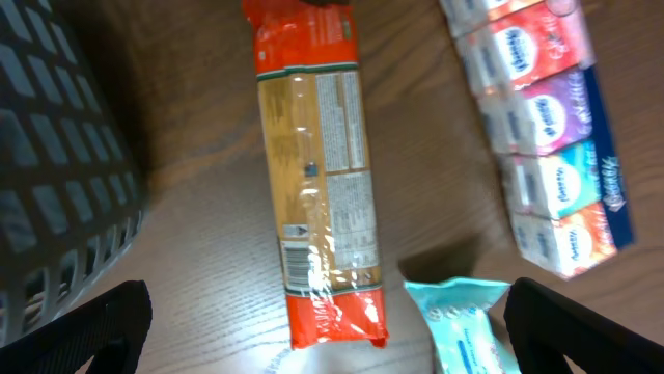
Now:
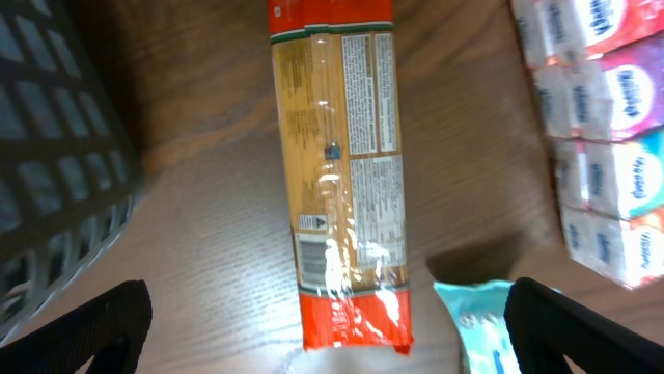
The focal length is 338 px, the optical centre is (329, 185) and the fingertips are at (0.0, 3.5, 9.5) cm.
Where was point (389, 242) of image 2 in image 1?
[362, 246]
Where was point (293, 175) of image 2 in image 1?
[278, 190]
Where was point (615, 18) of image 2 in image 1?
[530, 58]
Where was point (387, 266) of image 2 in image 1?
[361, 267]
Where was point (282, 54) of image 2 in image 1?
[267, 90]
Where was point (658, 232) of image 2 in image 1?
[582, 228]
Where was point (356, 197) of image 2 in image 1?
[333, 208]
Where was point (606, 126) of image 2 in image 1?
[533, 143]
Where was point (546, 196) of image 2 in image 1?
[497, 204]
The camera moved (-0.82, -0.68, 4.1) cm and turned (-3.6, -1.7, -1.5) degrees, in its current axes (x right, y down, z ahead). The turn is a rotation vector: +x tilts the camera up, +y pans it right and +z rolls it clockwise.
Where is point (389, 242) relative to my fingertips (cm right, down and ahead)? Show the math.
Match in image 1: (362, 246)
Lens distortion: small
Corrected for the turn = (362, 246) rotated by (3.6, 1.7, 1.5) degrees = (370, 225)
Shift in x = 370 - 389 = -19 px
Pixels from centre = 370 - 329 = 41 px
Depth = (focal length · move right - pixels from centre · move ahead) / shift = (338 · (-0.82) - 41 · 4.1) / (-19) = (-277.16 - 168.1) / (-19) = -445.26 / (-19) = 23.4 cm
Right of the camera = (x - centre x) · depth / focal length = (389 - 329) · 23.4 / 338 = 4.2 cm
Down from the camera = (y - centre y) · depth / focal length = (242 - 185) · 23.4 / 338 = 3.9 cm
Offset = (right, down, depth) - fingertips = (4.2, 3.9, 23.4) - (0.0, 3.5, 9.5) = (4.2, 0.4, 13.9) cm
Is that point where the fingertips would close? no
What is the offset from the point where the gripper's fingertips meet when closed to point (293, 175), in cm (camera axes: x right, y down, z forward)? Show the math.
Match in image 1: (278, 190)
Lens distortion: small
Corrected for the turn = (278, 190) rotated by (3.6, 1.7, 1.5) degrees = (288, 168)
Shift in y = 168 - 175 = -7 px, too small to triangulate
Estimated depth ≈ 23.7 cm
Right of the camera = (x - centre x) · depth / focal length = (293 - 329) · 23.7 / 338 = -2.5 cm
Down from the camera = (y - centre y) · depth / focal length = (175 - 185) · 23.7 / 338 = -0.7 cm
Offset = (right, down, depth) - fingertips = (-2.5, -0.7, 23.7) - (0.0, 3.5, 9.5) = (-2.5, -4.2, 14.2) cm
Is that point where the fingertips would close? no
